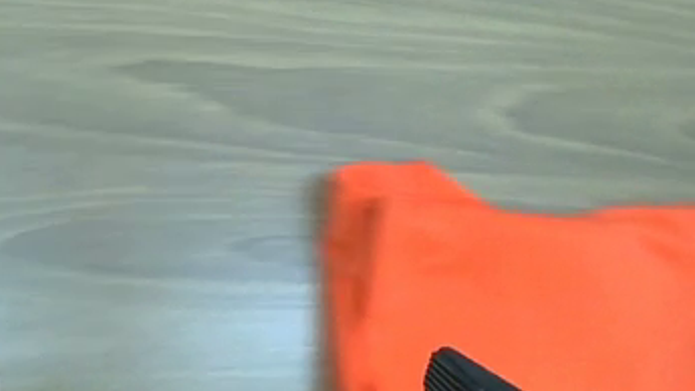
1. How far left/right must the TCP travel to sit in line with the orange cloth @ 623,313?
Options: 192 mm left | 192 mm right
192 mm right
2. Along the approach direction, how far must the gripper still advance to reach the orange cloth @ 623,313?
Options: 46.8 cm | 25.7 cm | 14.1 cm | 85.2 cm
14.1 cm
